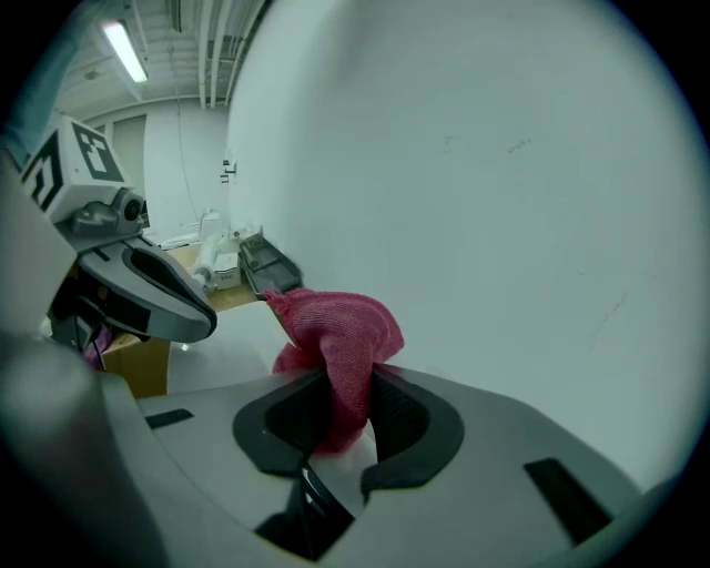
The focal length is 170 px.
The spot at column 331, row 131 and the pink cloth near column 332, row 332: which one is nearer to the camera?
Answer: the pink cloth near column 332, row 332
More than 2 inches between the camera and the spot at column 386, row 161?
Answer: yes
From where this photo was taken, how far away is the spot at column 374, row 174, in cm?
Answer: around 15.0 centimetres
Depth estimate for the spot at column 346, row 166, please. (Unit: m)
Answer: around 0.175 metres
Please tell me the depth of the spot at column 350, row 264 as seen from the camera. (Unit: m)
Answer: around 0.211 metres
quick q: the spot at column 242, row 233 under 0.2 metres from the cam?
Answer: no
